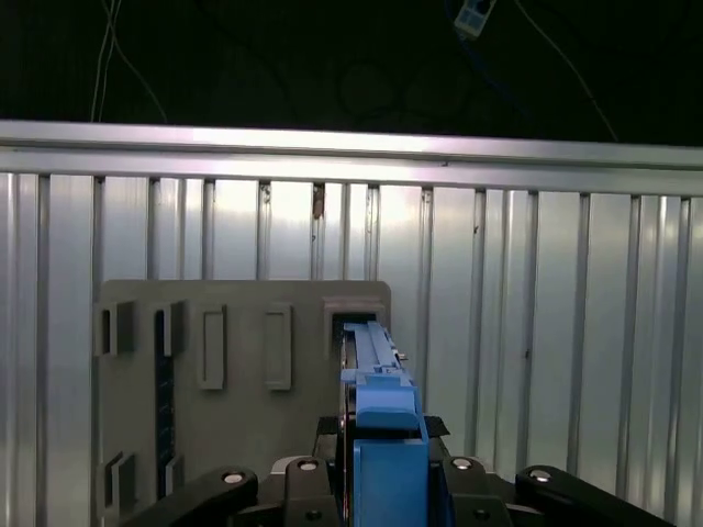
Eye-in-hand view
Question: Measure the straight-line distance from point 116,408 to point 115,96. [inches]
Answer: 42.9 inches

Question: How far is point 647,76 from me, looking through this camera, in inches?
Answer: 46.7 inches

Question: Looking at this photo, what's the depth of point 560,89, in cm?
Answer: 117.6 centimeters

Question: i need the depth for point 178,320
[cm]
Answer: 30.1 centimeters

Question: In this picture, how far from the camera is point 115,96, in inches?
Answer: 44.7 inches

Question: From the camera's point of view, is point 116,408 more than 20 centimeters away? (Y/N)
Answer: Y

